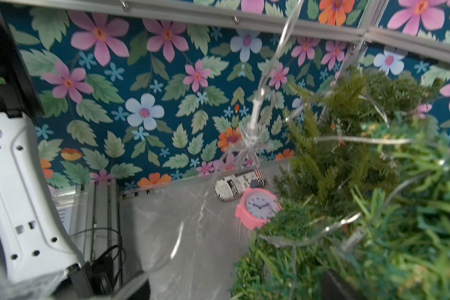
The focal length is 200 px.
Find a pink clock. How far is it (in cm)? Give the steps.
Location: (259, 206)
Edge pixels: (241, 220), (271, 192)
Size in pixels = √((271 - 241)² + (220 - 192)²) = 41 px
True size ≈ 11.2 cm
Distance = focal length · true size / size in pixels = 200 · 11.2 / 41 = 54.6 cm
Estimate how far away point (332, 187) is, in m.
0.29
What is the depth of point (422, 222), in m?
0.09
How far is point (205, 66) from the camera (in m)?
0.49
